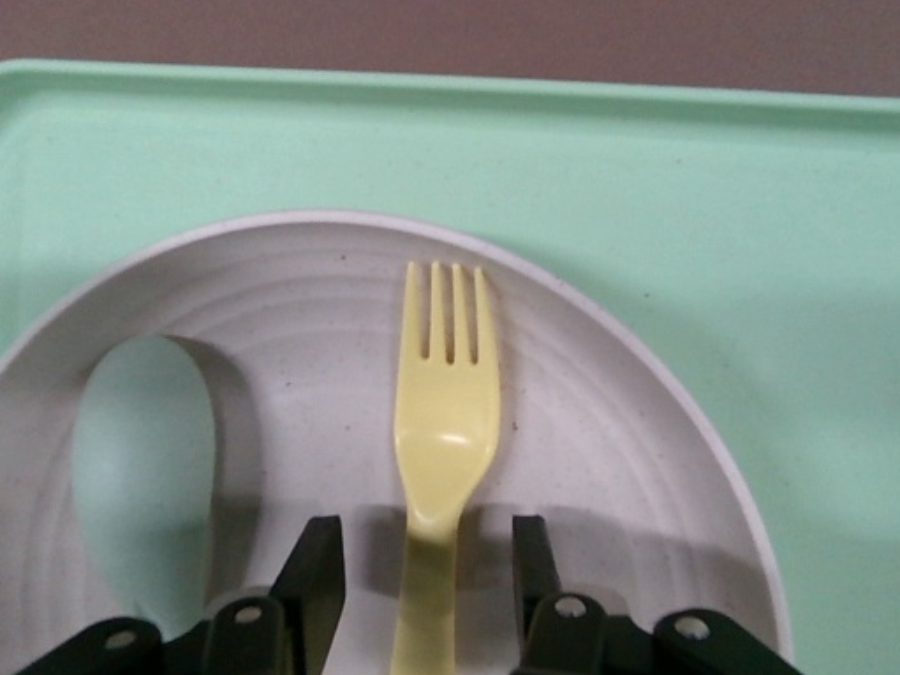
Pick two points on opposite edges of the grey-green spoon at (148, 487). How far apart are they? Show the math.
Real size ≈ 3.1 cm
Edges: (73, 487), (213, 487)
Size in pixels = 213 − 73 = 140 px
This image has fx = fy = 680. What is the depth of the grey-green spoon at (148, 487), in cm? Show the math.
Depth = focal length × real size / size in pixels = 680 × 3.1 / 140 = 15.1 cm
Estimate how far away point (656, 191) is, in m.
0.163
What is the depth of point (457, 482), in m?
0.154
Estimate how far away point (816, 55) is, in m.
0.161
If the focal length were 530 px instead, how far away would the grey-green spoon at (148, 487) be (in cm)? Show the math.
Depth = focal length × real size / size in pixels = 530 × 3.1 / 140 = 11.7 cm
